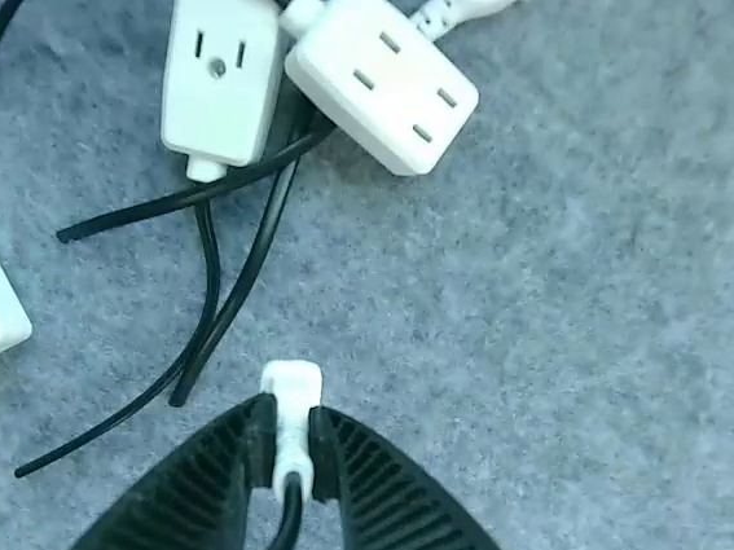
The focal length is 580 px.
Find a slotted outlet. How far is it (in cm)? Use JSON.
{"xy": [385, 84], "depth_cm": 15.9}
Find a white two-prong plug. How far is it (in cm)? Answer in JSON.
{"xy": [291, 383], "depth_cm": 14.6}
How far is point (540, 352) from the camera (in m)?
0.195
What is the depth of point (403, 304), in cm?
19.3
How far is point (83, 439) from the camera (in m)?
0.200
